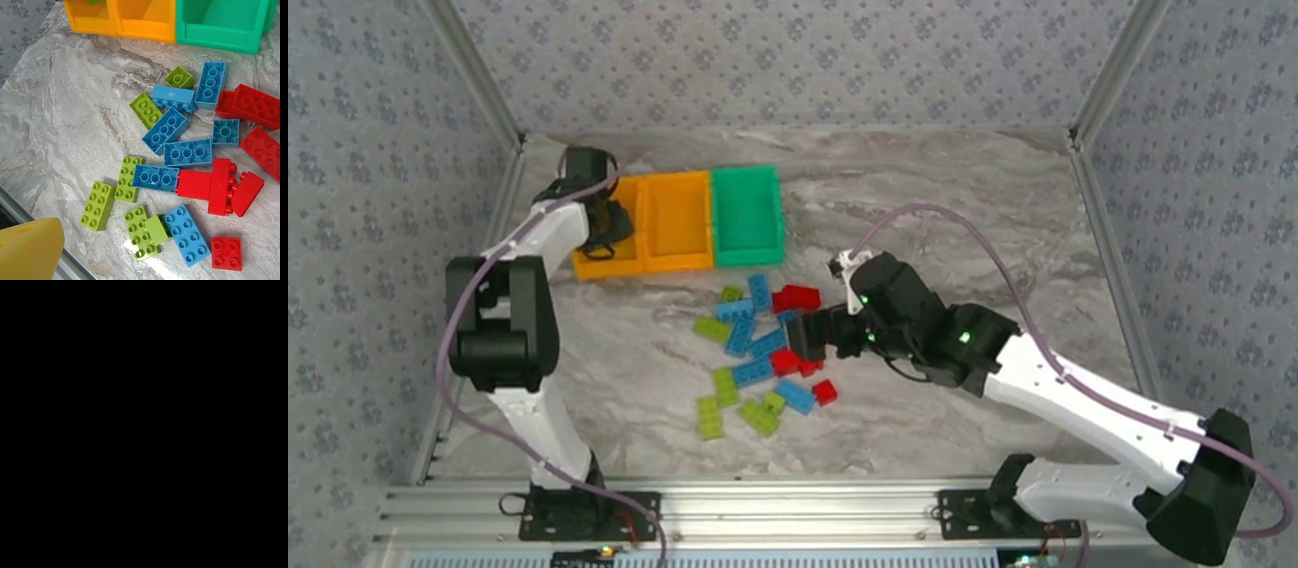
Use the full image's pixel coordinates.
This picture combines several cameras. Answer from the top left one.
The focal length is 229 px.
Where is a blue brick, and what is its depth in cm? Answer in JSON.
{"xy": [185, 234], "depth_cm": 26.5}
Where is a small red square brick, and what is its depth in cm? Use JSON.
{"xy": [227, 252], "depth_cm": 24.4}
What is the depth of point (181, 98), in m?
0.31
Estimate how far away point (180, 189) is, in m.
0.27
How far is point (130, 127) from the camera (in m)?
0.36
